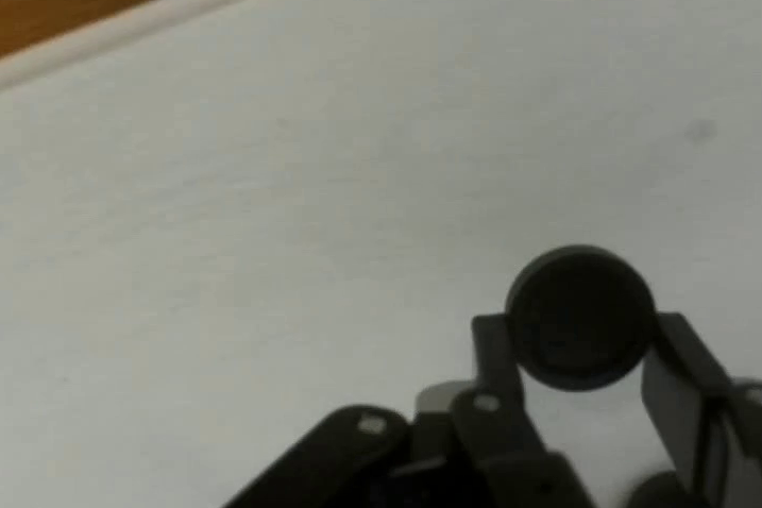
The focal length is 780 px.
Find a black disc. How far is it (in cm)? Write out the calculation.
Location: (581, 305)
Opposite edges: (511, 332), (652, 303)
Size in pixels = √((652 − 511)² + (332 − 303)²) = 144 px
True size ≈ 2.9 cm
Distance = focal length × true size / size in pixels = 780 × 2.9 / 144 = 15.7 cm
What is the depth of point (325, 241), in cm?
19.7
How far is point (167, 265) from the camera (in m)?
0.197
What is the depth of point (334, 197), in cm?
19.3
